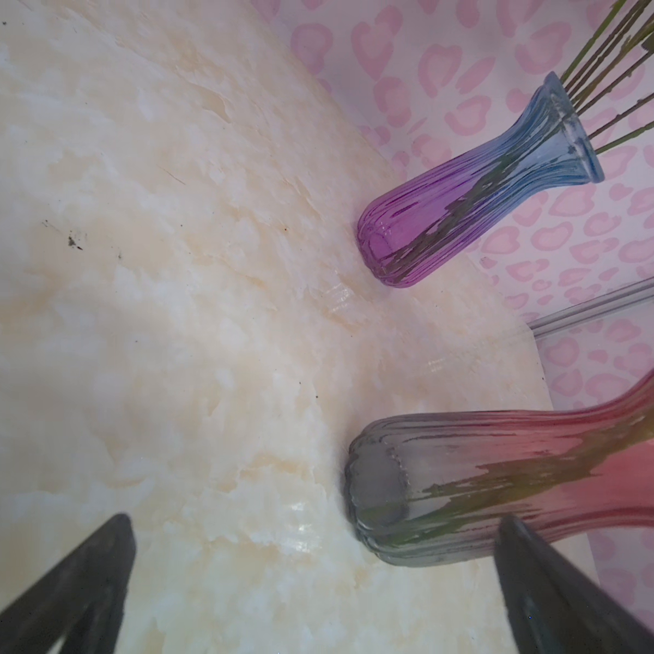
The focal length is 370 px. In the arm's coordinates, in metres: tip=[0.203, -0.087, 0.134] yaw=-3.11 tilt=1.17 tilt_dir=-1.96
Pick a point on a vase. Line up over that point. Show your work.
Vase: at (417, 225)
Spot straight below the gripper: (118, 549)
Error right in the picture ~ 0.210 m
Error up in the picture ~ 0.284 m
Picture right, in the arm's axes = (cos(yaw), sin(yaw)) = (cos(-3.11), sin(-3.11)) = (-1.000, -0.032)
Picture up, in the arm's axes = (-sin(yaw), cos(yaw)) = (0.032, -1.000)
Move = error right * picture right + error up * picture up = 0.210 * (-1.000, -0.032) + 0.284 * (0.032, -1.000) = (-0.201, -0.291) m
Target = tip + move = (0.203, -0.087) + (-0.201, -0.291) = (0.002, -0.378) m
Length of the move = sqrt((-0.201)**2 + (-0.291)**2) = 0.354 m
Lined up before the move (within 0.02 m)? 0.354 >= 0.02, so no
